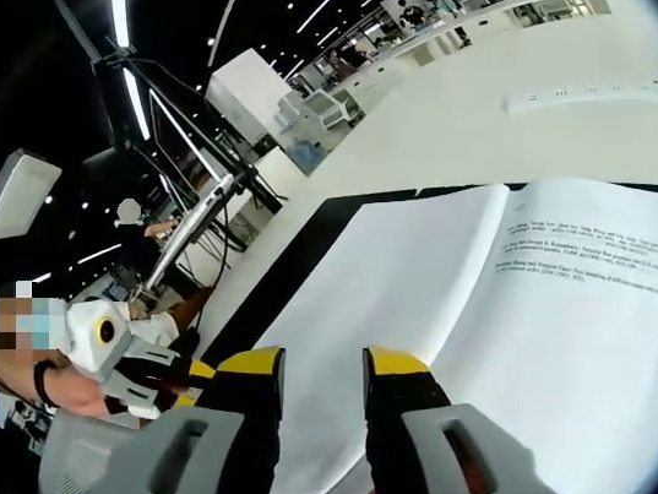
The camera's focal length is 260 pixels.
What distance separates pixel (522,186) from the camera?
Answer: Roughly 151 mm.
What distance separates pixel (352,352) from the camera?
Answer: Roughly 162 mm.
What distance separates pixel (305,155) from the camera?
Answer: Roughly 3810 mm.
What distance separates pixel (338,200) from the camera?
Answer: Roughly 368 mm.
What distance separates pixel (354,95) from the camera?
Answer: Roughly 2522 mm.
